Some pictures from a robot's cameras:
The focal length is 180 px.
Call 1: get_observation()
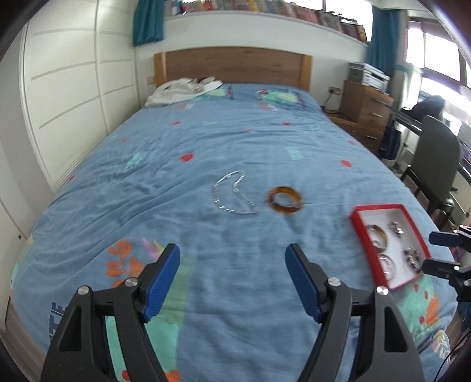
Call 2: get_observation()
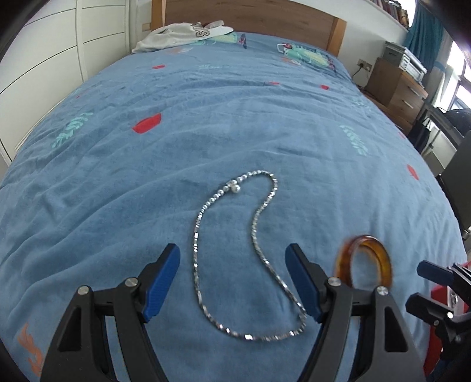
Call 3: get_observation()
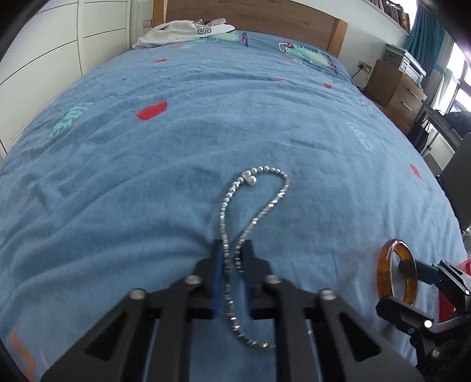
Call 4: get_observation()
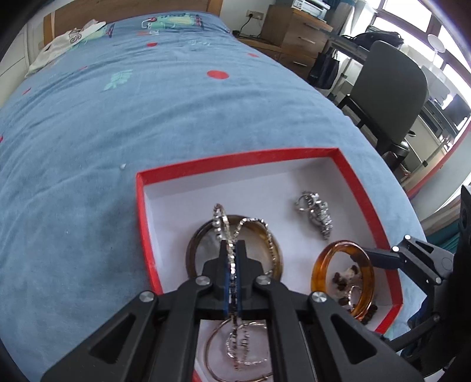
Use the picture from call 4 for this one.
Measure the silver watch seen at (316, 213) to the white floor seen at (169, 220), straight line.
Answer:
13.4 cm
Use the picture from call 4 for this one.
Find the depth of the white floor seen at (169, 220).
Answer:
13.7 cm
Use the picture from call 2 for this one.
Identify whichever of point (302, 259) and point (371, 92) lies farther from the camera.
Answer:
point (371, 92)
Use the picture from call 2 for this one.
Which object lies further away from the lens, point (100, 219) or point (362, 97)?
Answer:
point (362, 97)
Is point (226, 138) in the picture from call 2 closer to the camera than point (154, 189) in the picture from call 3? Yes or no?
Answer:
no
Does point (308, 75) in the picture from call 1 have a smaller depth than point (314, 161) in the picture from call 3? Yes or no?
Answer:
no
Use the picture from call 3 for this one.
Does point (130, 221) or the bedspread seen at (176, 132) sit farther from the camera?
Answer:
the bedspread seen at (176, 132)
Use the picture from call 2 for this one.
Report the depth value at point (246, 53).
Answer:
63.7 cm
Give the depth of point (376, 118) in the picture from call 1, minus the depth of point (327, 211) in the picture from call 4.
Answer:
114.9 cm
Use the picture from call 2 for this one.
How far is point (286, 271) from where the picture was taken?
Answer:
12.6 cm
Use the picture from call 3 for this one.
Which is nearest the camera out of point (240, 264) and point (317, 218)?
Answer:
point (240, 264)
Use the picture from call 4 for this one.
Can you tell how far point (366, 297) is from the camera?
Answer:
11.2 cm
